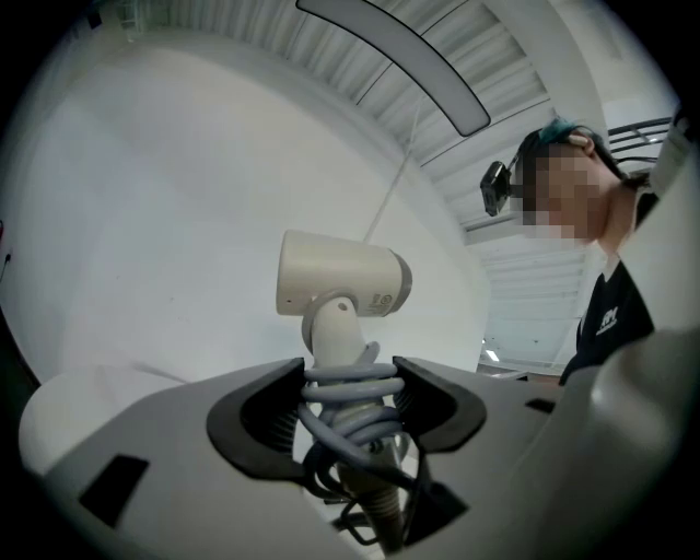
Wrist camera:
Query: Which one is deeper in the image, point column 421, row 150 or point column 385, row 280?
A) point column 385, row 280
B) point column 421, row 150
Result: B)
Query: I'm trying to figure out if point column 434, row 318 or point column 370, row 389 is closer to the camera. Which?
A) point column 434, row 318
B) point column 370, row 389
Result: B)
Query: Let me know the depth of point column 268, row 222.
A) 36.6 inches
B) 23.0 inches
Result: B)
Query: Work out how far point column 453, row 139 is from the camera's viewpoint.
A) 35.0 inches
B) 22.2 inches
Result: A)
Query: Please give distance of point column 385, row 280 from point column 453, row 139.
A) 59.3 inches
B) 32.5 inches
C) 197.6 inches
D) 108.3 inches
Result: A)
